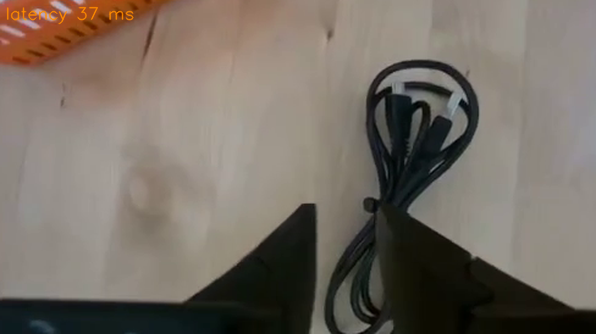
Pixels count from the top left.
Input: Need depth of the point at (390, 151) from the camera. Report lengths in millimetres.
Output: 184
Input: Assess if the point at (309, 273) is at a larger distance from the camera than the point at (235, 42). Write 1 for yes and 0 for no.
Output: 0
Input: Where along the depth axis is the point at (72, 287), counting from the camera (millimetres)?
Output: 182
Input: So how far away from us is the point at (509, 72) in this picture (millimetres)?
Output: 191
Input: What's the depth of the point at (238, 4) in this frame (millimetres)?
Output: 192
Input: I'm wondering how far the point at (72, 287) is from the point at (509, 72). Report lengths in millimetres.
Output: 231
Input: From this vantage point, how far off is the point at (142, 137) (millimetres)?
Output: 187
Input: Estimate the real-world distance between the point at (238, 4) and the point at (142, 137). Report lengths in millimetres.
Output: 80
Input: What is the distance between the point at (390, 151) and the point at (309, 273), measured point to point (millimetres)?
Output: 111
